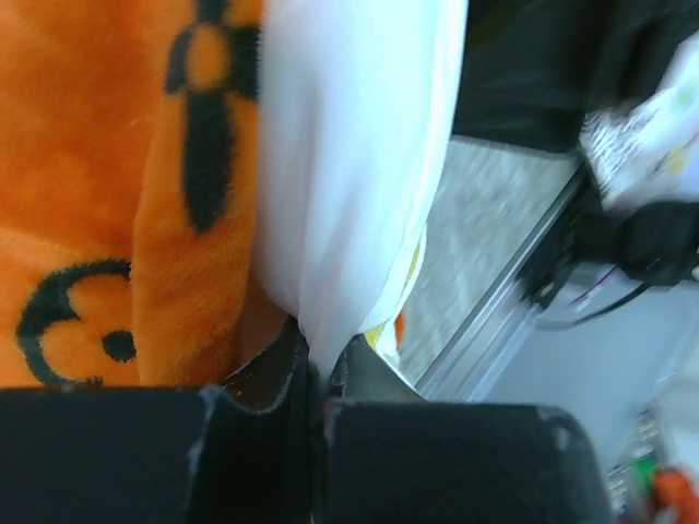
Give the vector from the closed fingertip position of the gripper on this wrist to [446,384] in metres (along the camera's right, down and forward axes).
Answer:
(0.108, 0.107, 0.295)

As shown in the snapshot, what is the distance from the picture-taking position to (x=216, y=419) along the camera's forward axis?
0.125ft

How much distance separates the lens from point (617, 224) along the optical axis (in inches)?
18.03

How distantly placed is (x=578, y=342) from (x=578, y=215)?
19.4 centimetres

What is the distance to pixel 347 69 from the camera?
102mm

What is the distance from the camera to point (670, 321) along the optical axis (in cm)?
76.9

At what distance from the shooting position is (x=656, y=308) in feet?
2.371

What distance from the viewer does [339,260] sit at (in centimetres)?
10.7

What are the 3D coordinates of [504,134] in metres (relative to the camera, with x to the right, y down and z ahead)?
(0.064, -0.053, 0.173)

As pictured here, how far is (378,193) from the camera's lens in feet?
0.348

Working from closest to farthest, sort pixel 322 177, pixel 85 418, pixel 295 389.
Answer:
pixel 85 418
pixel 295 389
pixel 322 177

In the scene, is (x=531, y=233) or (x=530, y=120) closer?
(x=530, y=120)

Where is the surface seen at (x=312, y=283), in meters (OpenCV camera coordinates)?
(-0.009, 0.005, 0.111)

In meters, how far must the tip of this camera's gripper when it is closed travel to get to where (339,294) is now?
0.042

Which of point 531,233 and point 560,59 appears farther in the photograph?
point 531,233

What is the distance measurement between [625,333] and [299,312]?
2.368 ft

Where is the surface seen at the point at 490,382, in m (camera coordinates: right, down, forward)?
(0.164, 0.135, 0.489)

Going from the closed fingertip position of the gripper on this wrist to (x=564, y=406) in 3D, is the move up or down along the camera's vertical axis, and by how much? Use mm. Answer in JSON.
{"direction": "down", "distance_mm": 183}

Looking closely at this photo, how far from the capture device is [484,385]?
48.2 centimetres

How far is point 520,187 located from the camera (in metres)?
0.456

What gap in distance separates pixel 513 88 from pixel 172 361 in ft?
0.480

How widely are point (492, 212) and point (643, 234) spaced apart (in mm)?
150

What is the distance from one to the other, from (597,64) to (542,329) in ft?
1.457

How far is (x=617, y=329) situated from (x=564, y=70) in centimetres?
63.2

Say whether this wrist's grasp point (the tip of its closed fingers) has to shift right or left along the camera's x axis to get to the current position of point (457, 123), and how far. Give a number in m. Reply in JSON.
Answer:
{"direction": "right", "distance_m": 0.051}

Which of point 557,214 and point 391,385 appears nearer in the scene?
point 391,385

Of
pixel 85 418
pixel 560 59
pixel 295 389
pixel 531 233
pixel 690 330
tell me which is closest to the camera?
pixel 85 418
